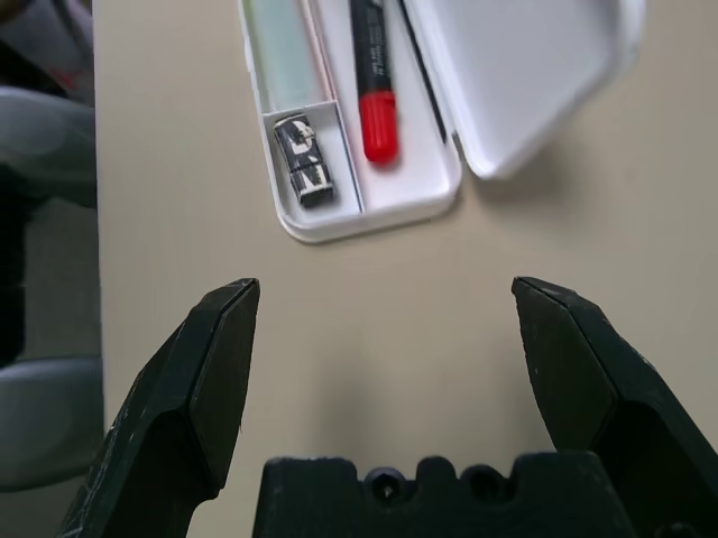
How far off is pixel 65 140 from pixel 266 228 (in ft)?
0.926

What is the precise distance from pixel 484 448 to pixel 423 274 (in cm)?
7.6

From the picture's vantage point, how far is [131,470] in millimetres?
64

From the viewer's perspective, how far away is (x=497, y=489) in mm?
60

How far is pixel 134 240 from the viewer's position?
0.671 ft

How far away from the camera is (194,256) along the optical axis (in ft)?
0.661

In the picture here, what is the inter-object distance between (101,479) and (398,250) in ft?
0.504

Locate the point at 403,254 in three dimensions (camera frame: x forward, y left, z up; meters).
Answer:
(0.200, -0.023, 0.006)

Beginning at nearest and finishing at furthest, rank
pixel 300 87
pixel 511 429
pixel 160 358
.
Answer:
pixel 160 358
pixel 511 429
pixel 300 87

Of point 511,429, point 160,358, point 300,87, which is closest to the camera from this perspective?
point 160,358

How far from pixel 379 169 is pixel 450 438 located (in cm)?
12.2

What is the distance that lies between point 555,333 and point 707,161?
0.579 feet

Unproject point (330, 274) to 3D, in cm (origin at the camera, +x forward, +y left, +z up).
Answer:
(19.8, 1.0, -0.2)

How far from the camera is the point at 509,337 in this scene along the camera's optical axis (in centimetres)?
18.8

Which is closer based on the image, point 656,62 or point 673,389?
point 673,389

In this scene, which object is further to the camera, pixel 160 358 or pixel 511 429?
pixel 511 429

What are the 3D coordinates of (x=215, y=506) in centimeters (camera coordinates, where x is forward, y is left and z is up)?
(16.9, 5.3, -9.2)

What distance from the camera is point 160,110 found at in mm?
225

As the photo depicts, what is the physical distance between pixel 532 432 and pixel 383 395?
0.061 meters

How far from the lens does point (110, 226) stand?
0.207 meters

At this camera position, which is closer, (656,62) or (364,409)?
(364,409)

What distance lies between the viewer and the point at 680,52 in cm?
22.5

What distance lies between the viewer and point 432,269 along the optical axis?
19.7cm
